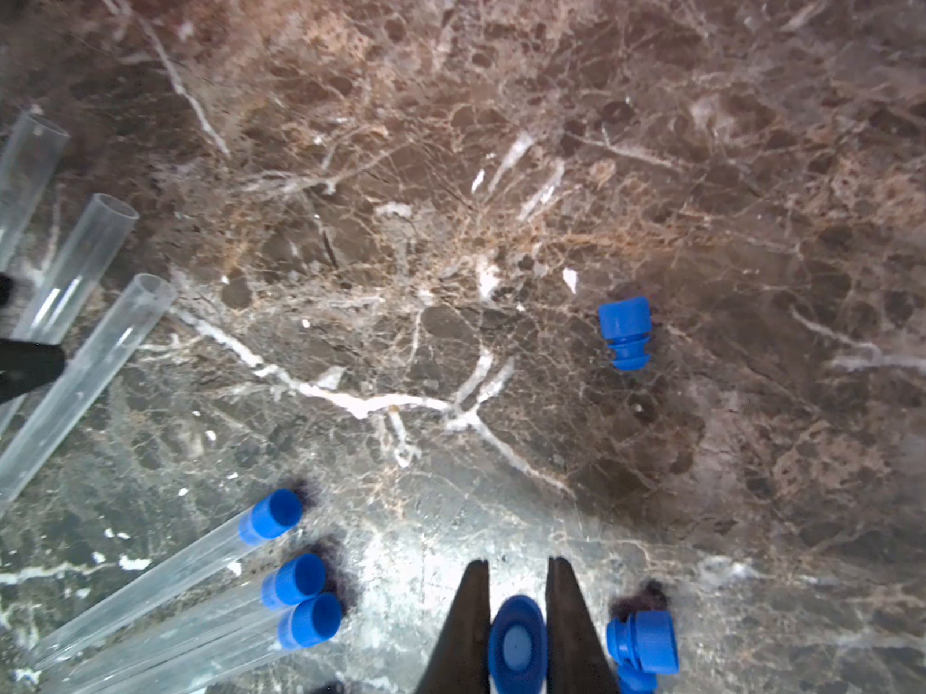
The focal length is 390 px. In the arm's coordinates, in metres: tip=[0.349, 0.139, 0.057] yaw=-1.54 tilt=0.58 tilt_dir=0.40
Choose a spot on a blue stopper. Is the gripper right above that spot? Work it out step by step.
Blue stopper: at (518, 643)
Where the gripper would land: (513, 578)
Offset right in the image ≈ 0.005 m
Offset up in the image ≈ -0.003 m
Image right, in the arm's axes = (cos(yaw), sin(yaw)) = (cos(-1.54), sin(-1.54)) = (0.031, -1.000)
Image up, in the arm's axes = (-sin(yaw), cos(yaw)) = (1.000, 0.031)
Move = offset right × image right + offset up × image up = 0.005 × (0.031, -1.000) + (-0.003) × (1.000, 0.031) = (-0.003, -0.005) m
Goal = tip + move = (0.349, 0.139) + (-0.003, -0.005) = (0.346, 0.134) m
Distance to move = √((-0.003)² + (-0.005)²) = 0.006 m
Lined up (within 0.02 m)? 0.006 < 0.02, so yes
